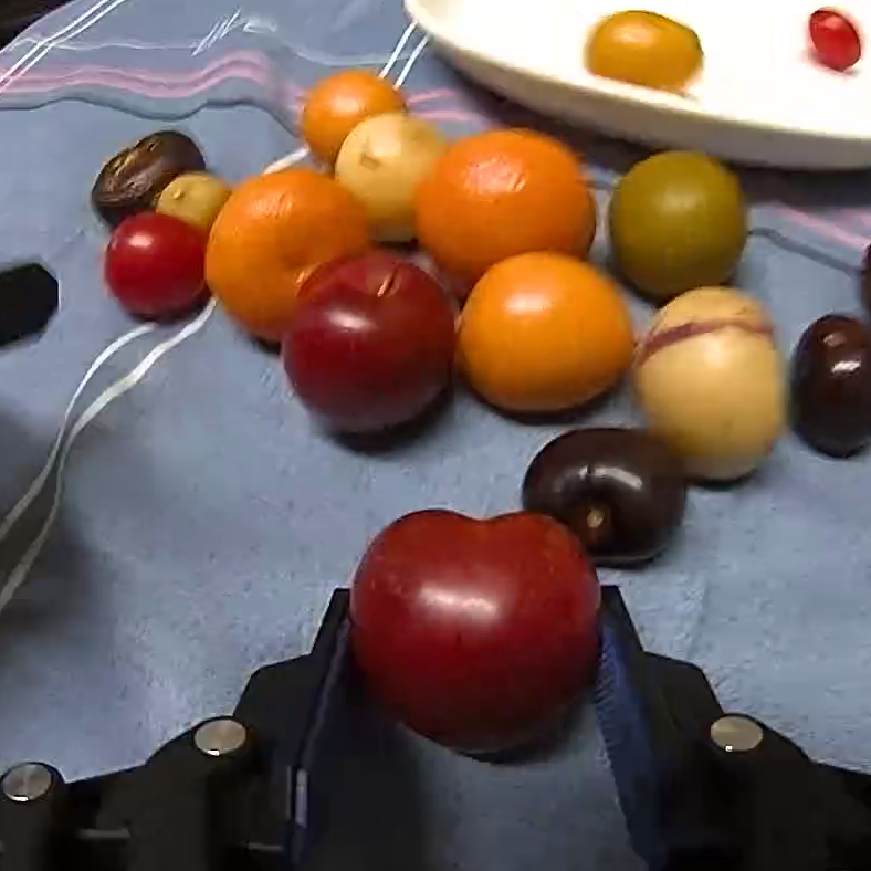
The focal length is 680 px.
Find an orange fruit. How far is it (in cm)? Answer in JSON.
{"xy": [542, 324], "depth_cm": 13.9}
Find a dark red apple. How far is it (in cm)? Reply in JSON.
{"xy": [474, 623], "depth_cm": 9.4}
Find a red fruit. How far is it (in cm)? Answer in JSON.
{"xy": [155, 264], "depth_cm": 17.1}
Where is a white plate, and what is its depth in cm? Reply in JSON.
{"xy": [511, 6], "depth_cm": 28.8}
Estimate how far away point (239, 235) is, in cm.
15.3
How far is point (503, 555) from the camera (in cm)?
10.0
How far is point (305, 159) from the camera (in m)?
0.226
